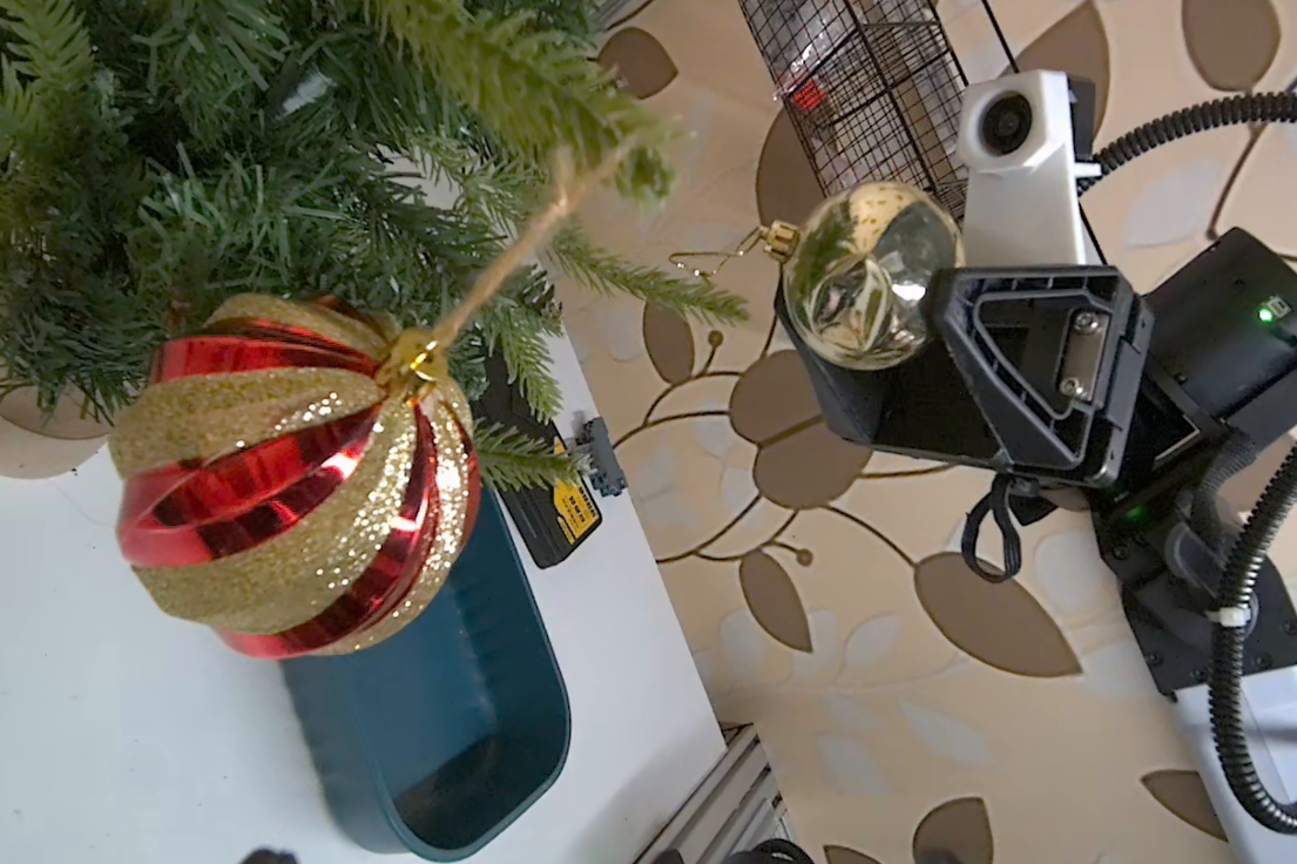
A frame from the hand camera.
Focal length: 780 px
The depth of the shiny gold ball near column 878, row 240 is 0.26 metres.
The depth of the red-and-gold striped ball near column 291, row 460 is 0.15 metres.
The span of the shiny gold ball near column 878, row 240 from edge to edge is 0.05 metres.
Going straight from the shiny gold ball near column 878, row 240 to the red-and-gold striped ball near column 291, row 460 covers 0.19 metres.
